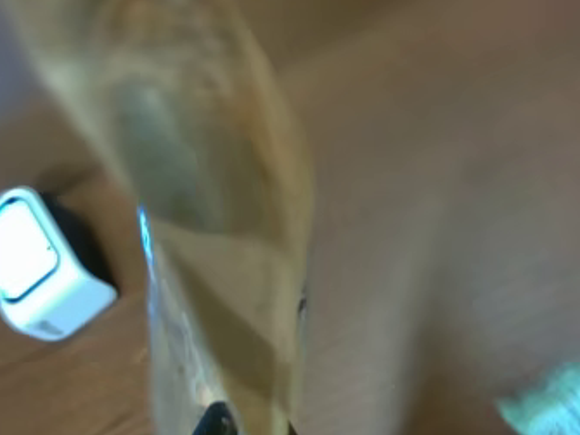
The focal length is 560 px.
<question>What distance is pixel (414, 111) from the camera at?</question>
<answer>477 mm</answer>
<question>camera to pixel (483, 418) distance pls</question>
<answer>381 mm</answer>
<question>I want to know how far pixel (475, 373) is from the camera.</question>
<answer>393 mm</answer>
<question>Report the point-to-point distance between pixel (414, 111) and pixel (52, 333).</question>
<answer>393 mm</answer>
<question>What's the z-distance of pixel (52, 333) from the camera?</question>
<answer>528 mm</answer>
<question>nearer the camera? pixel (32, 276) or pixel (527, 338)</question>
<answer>Pixel (527, 338)</answer>
